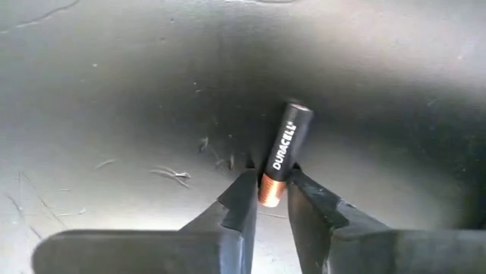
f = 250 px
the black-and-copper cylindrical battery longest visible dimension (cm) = 4.4
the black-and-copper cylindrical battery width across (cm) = 1.0
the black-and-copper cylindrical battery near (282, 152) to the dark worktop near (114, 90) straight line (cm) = 6.6
